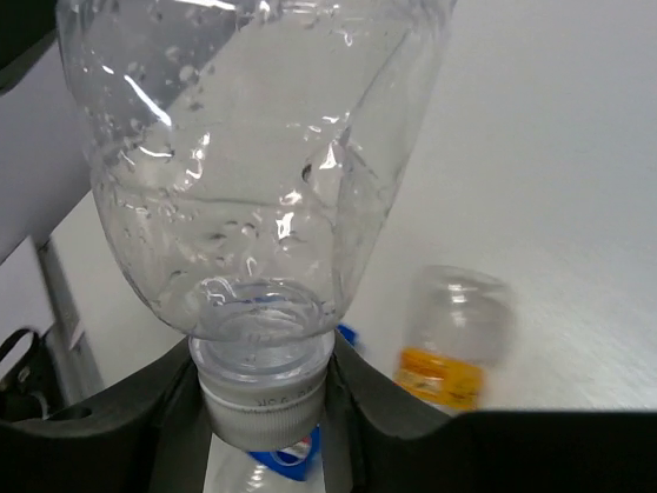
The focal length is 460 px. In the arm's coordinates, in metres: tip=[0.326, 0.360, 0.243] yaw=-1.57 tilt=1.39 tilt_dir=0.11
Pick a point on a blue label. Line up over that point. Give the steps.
Blue label: pixel (290, 461)
Spot straight below the gripper: (428, 431)
Error right in the picture ≈ -0.086 m
Error up in the picture ≈ -0.021 m
Picture right, in the arm's axes = (cos(yaw), sin(yaw)) = (cos(-1.57), sin(-1.57)) = (0.001, -1.000)
Picture up, in the arm's axes = (-sin(yaw), cos(yaw)) = (1.000, 0.001)
Move = error right · picture right + error up · picture up = -0.086 · (0.001, -1.000) + (-0.021) · (1.000, 0.001) = (-0.021, 0.086) m
Goal = tip + move = (0.326, 0.360) + (-0.021, 0.086) = (0.305, 0.446) m
Distance to move = √((-0.021)² + 0.086²) = 0.089 m
Lined up before moving (within 0.02 m)? 0.089 ≥ 0.02, so no
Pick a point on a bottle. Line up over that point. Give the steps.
Bottle: pixel (260, 487)
Spot straight below the gripper: (428, 431)
Error right in the picture ≈ -0.138 m
Error up in the picture ≈ -0.034 m
Picture right, in the arm's axes = (cos(yaw), sin(yaw)) = (cos(-1.57), sin(-1.57)) = (0.001, -1.000)
Picture up, in the arm's axes = (-sin(yaw), cos(yaw)) = (1.000, 0.001)
Move = error right · picture right + error up · picture up = -0.138 · (0.001, -1.000) + (-0.034) · (1.000, 0.001) = (-0.034, 0.138) m
Goal = tip + move = (0.326, 0.360) + (-0.034, 0.138) = (0.292, 0.498) m
Distance to move = √((-0.034)² + 0.138²) = 0.142 m
Lined up before moving (within 0.02 m)? 0.142 ≥ 0.02, so no
